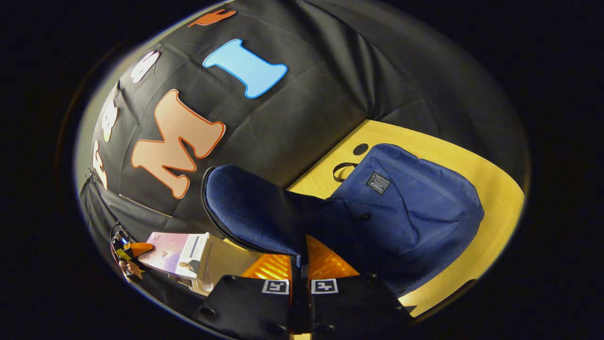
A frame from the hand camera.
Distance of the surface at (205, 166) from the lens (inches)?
18.7 inches
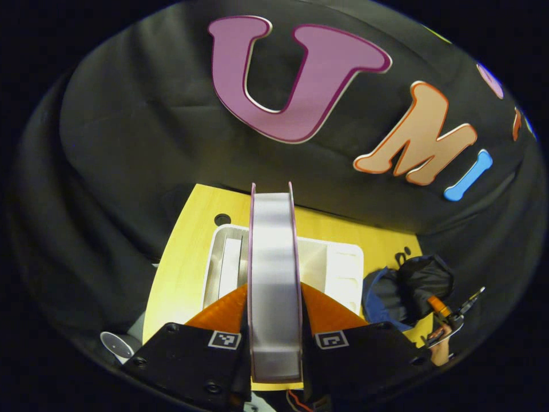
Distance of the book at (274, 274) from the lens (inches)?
4.6 inches
